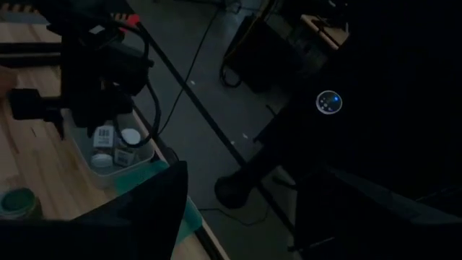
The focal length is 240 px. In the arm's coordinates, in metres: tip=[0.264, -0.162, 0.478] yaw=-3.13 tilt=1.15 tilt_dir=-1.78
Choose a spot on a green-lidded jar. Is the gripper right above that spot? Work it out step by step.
Green-lidded jar: at (19, 203)
Going straight down, the gripper lands: below the image
Error right in the image ≈ -0.206 m
Error up in the image ≈ 0.102 m
Image right, in the arm's axes = (cos(yaw), sin(yaw)) = (cos(-3.13), sin(-3.13)) = (-1.000, -0.012)
Image up, in the arm's axes = (-sin(yaw), cos(yaw)) = (0.012, -1.000)
Move = error right · image right + error up · image up = -0.206 · (-1.000, -0.012) + 0.102 · (0.012, -1.000) = (0.207, -0.100) m
Goal = tip + move = (0.264, -0.162) + (0.207, -0.100) = (0.471, -0.262) m
Distance to move = √(0.207² + (-0.100)²) = 0.230 m
Lined up (within 0.02 m)? 0.230 ≥ 0.02, so no
